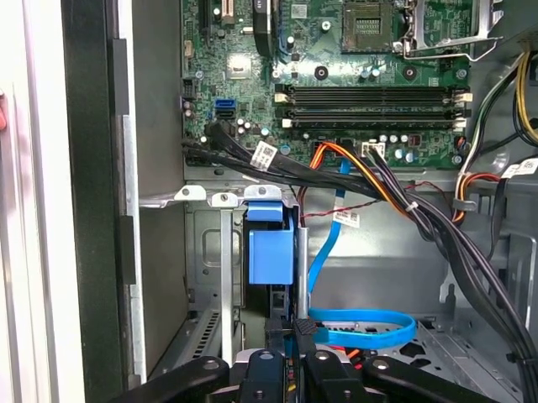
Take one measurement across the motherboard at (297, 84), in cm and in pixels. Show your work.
Actual size ≈ 24.4 cm
Edges: (181, 84), (466, 84)
Apparent size = 466 - 181 = 285 px
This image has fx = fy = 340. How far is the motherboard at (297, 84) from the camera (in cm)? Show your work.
Distance = focal length * actual size / apparent size = 340 * 24.4 / 285 = 29.1 cm
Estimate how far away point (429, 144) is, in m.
0.288
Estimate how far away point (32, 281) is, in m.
0.334
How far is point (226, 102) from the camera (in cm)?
28.5
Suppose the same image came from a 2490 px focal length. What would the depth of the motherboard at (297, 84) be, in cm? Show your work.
Distance = focal length * actual size / apparent size = 2490 * 24.4 / 285 = 213.2 cm
